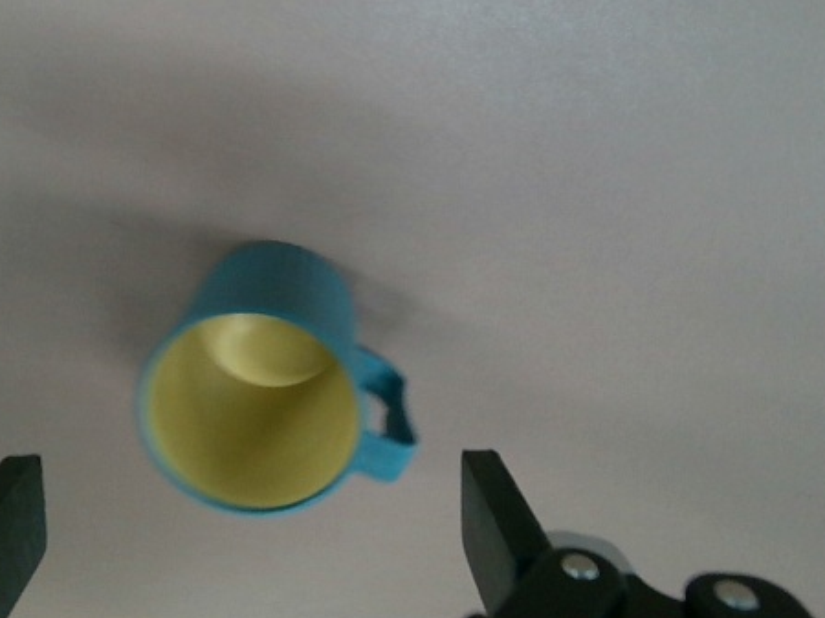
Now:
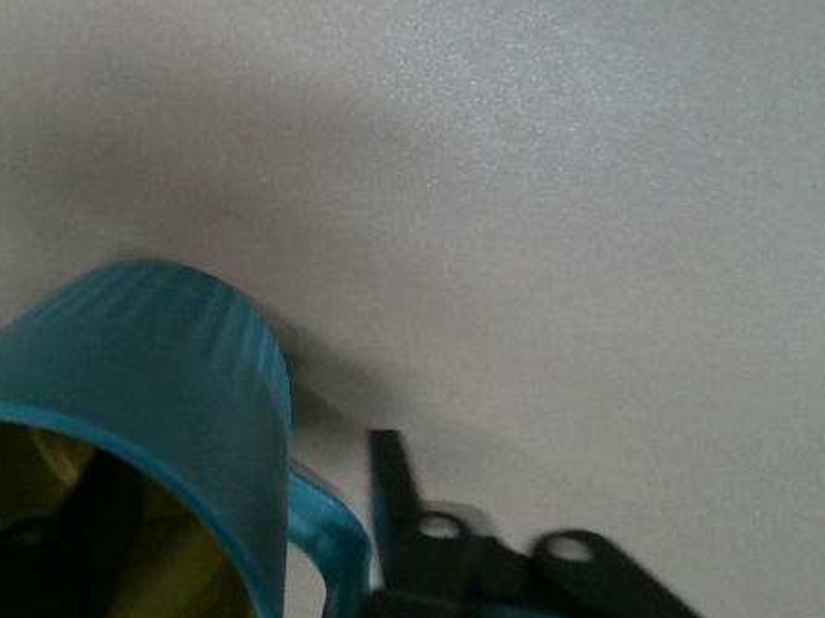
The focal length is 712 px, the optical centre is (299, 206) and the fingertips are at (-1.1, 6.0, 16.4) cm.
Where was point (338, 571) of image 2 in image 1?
[388, 397]
